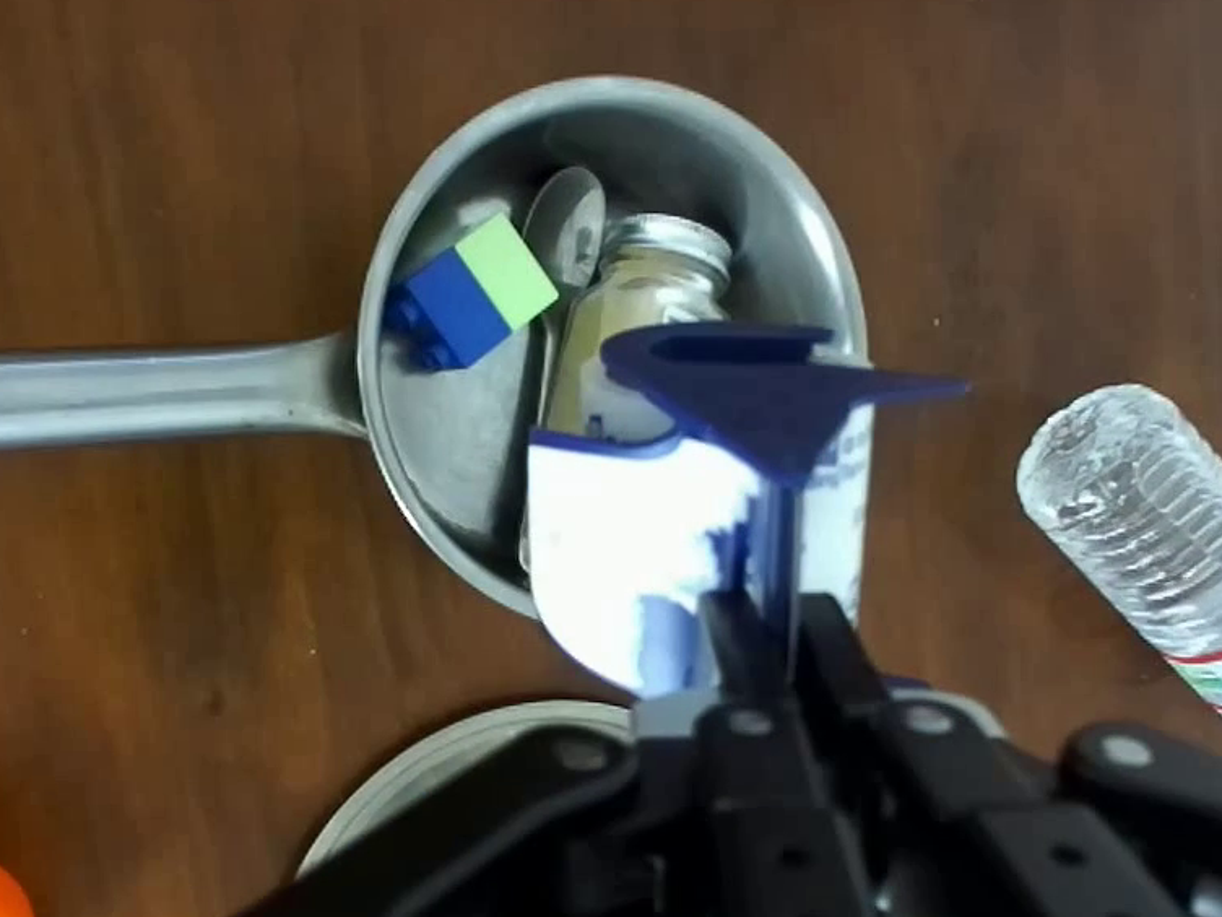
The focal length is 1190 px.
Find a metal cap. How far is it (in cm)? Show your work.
Location: (660, 231)
Endpoints: (609, 231), (730, 256)
Span in pixels = sqrt((730 - 609)^2 + (256 - 231)^2) = 124 px
True span: about 3.9 cm
Distance from the camera = focal length * true span / span in pixels = 1190 * 3.9 / 124 = 37.4 cm
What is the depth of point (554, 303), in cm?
37.5
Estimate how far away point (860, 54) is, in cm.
44.4
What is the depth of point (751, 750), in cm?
12.3
